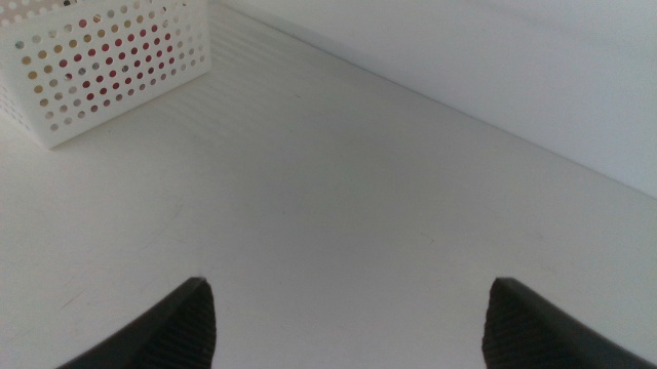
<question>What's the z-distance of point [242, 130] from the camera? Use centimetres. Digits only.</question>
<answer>55.3</answer>
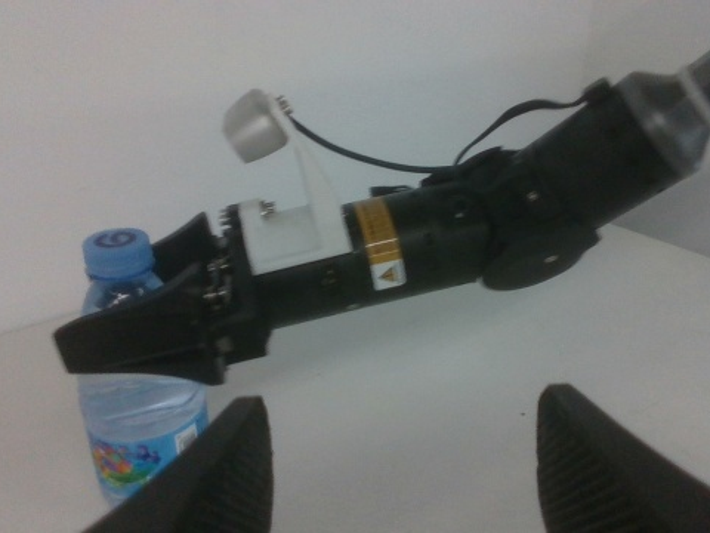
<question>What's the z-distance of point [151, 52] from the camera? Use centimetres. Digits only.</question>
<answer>57.8</answer>
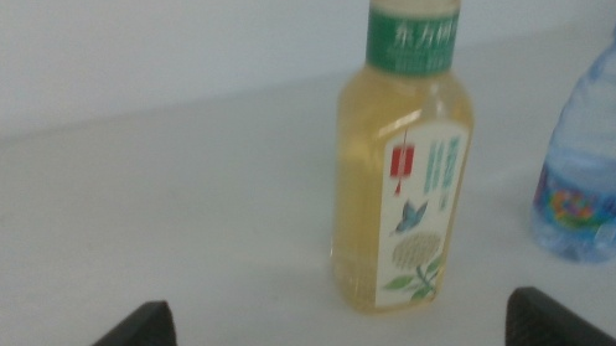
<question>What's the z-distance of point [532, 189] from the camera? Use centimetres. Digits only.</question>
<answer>45.6</answer>
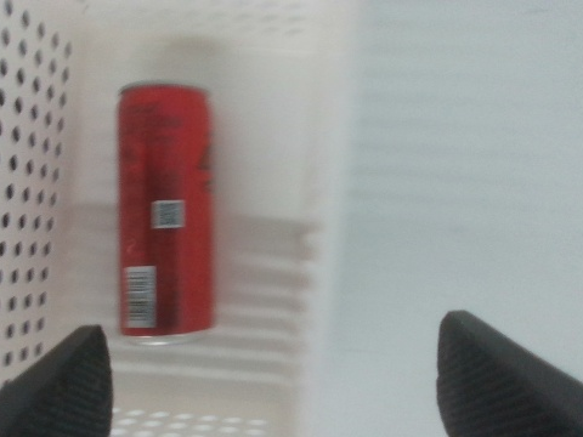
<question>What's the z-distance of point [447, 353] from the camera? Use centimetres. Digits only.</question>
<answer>11.5</answer>
